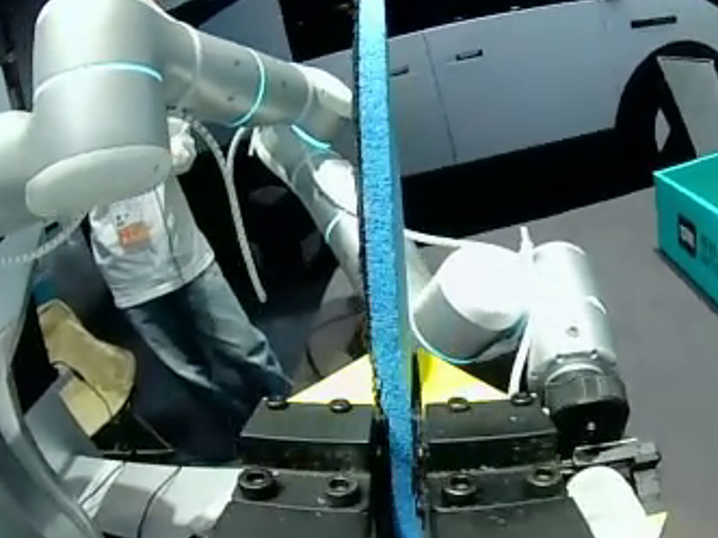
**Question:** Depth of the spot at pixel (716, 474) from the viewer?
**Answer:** 0.302 m.

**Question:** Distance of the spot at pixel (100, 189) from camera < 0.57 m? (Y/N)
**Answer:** Y.

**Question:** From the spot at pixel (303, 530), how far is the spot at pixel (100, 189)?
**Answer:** 0.349 m.

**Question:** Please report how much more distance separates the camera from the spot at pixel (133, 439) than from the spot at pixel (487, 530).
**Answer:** 1.741 m.

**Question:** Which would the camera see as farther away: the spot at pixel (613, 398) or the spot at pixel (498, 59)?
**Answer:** The spot at pixel (498, 59).

